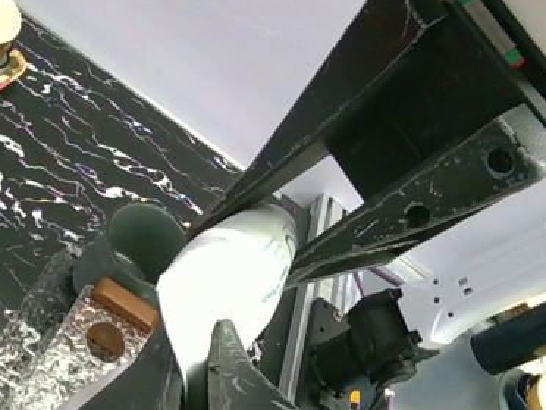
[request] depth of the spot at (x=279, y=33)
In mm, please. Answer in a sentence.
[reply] The spot at (x=279, y=33) lies at roughly 762mm from the camera.
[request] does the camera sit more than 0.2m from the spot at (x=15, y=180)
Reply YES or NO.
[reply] YES
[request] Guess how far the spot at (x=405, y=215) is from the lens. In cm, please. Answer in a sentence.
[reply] Looking through the camera, the spot at (x=405, y=215) is about 19.7cm away.
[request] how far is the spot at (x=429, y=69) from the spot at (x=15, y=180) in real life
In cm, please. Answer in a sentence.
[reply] The segment joining the spot at (x=15, y=180) and the spot at (x=429, y=69) has a length of 47.6cm.
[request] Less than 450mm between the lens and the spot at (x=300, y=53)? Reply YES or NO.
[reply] NO
